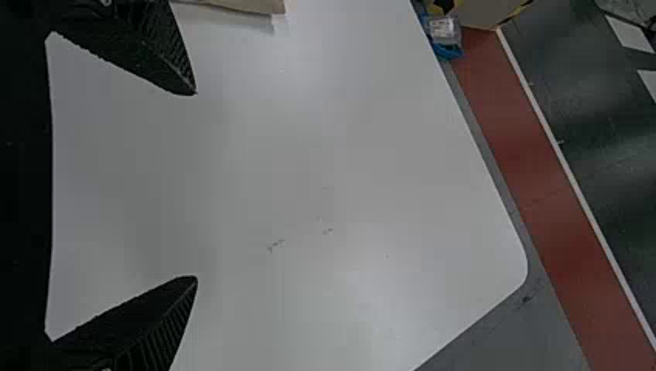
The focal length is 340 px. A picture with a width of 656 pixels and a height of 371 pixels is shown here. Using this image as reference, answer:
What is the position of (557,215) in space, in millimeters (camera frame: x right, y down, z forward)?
(1454, 205, 2156)

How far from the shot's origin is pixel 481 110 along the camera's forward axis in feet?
7.03

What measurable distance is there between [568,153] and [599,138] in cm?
78.8

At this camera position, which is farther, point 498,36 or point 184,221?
point 498,36

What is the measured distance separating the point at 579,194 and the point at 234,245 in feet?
9.43

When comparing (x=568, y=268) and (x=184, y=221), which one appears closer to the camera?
(x=184, y=221)

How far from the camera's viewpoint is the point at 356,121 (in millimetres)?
345

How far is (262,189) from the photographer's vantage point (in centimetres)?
26.6

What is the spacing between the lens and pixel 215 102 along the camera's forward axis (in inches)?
10.63

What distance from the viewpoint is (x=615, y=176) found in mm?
2897

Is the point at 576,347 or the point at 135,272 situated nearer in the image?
the point at 135,272

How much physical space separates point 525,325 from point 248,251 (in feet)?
5.94

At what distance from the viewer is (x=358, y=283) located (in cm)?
28.3

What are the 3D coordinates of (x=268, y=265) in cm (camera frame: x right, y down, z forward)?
(-4.8, 6.0, 24.8)

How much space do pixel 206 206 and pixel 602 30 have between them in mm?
6135

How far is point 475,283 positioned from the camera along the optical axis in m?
0.36

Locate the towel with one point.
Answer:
(252, 5)

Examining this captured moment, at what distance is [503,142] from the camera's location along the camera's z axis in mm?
2137
